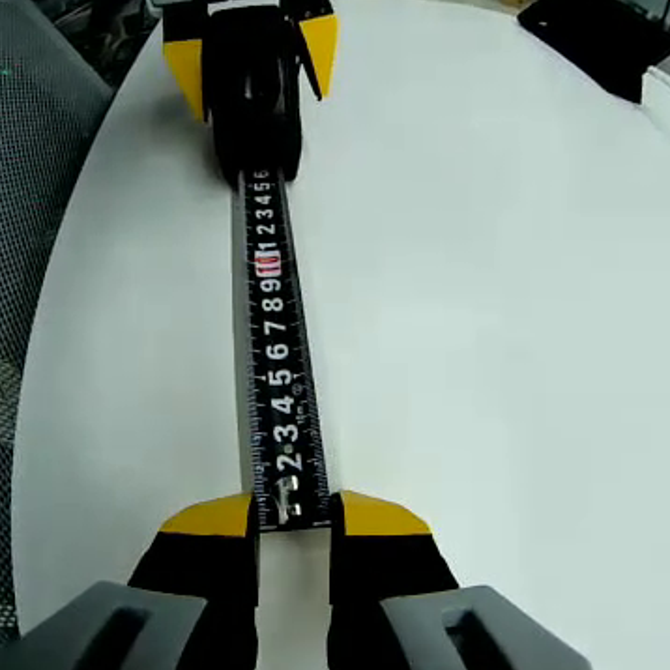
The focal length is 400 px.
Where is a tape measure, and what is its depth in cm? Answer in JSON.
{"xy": [281, 393], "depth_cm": 13.4}
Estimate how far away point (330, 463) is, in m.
0.134
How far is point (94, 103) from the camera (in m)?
0.285
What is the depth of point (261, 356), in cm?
14.2
